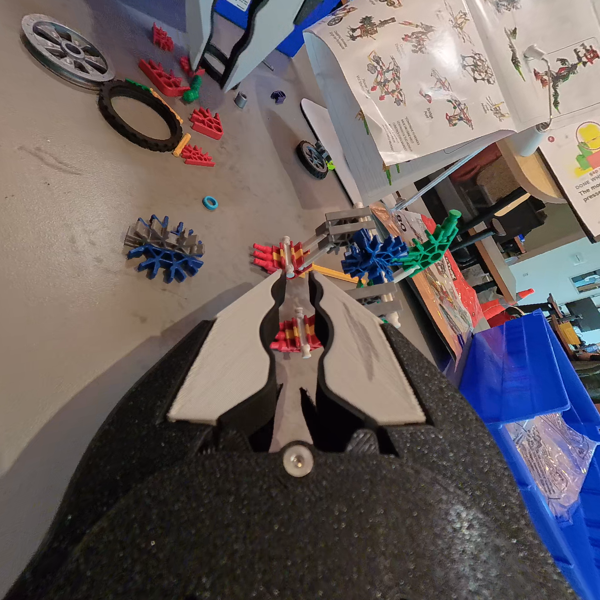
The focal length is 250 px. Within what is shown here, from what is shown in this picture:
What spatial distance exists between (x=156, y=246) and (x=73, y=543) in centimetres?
11.4

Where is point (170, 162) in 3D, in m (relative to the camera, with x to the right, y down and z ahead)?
(-0.084, -0.089, 0.163)

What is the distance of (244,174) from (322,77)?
0.155 metres

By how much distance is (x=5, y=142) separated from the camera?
4.33 inches

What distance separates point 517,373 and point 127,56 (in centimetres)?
46.0

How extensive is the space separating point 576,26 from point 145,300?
0.463 meters

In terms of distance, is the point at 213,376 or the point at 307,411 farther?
the point at 307,411

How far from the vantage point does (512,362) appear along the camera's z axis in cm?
31.7

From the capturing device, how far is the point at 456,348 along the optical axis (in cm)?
31.1

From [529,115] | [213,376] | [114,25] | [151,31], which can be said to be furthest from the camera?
[529,115]

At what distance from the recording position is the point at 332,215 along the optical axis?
0.154m

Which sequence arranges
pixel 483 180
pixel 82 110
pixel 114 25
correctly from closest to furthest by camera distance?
1. pixel 82 110
2. pixel 114 25
3. pixel 483 180

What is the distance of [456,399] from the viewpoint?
2.68 inches

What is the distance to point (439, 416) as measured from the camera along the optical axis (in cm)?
6.4

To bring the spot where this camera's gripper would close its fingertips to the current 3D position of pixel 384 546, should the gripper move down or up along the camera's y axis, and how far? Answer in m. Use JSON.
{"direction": "down", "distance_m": 0.055}

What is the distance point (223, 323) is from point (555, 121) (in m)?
0.368

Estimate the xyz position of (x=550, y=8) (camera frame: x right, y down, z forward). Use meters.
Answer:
(0.251, -0.292, 0.252)

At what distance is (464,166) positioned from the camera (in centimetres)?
148.9

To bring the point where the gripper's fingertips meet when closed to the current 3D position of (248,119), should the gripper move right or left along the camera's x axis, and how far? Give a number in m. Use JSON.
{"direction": "left", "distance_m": 0.050}

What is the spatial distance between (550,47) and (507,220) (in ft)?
6.690

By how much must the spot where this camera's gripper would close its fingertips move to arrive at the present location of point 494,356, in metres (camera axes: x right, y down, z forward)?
(0.273, 0.094, 0.203)

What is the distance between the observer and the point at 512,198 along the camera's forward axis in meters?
1.043

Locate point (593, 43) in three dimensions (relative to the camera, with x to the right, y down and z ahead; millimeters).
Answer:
(291, -255, 250)

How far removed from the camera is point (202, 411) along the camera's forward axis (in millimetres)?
65

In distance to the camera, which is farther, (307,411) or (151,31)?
(151,31)

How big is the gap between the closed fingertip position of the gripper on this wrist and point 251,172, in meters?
0.121

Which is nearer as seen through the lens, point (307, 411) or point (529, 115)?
point (307, 411)
